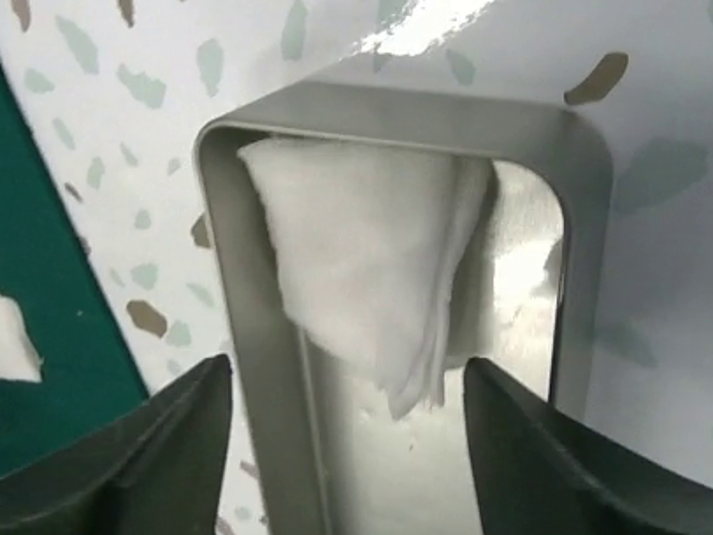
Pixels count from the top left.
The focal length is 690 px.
[request] Which one is less deep in the scene, pixel column 459, row 271 or pixel column 633, row 209? Reply in plain English.
[reply] Pixel column 633, row 209 is closest.
[request] Compare pixel column 626, row 44 with pixel column 130, row 328: which one is closer to the camera? Reply in plain English.
[reply] Pixel column 626, row 44, it seems.
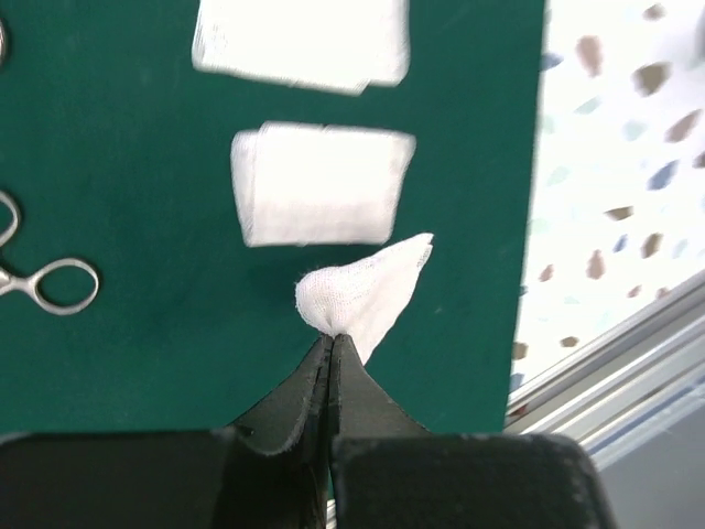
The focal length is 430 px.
[request] Which one is less deep in the scene, pixel column 209, row 114 or pixel column 617, row 353? Reply in plain English.
[reply] Pixel column 209, row 114 is closest.
[request] Compare pixel column 262, row 395 with pixel column 335, row 388: which one is closer to the camera? Reply in plain English.
[reply] Pixel column 335, row 388, it seems.
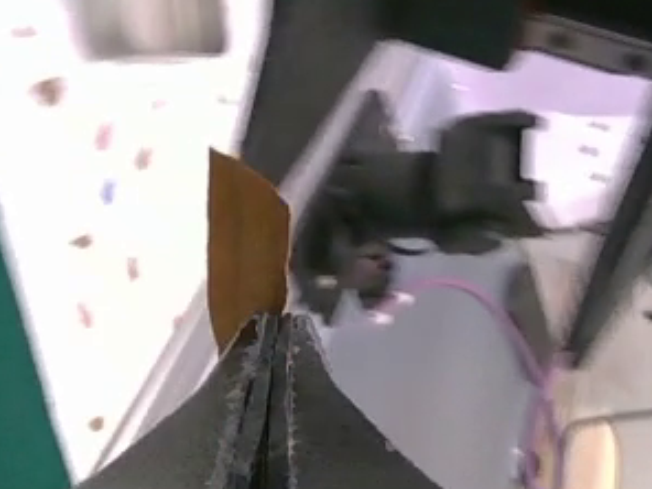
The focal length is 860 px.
[request] Which one is less deep in the scene, pixel column 150, row 267 or pixel column 527, row 390? Reply in plain English.
[reply] Pixel column 150, row 267 is closest.
[request] Compare pixel column 18, row 278 with pixel column 135, row 172: which one is closer to the camera? Reply in plain English.
[reply] Pixel column 18, row 278, it seems.
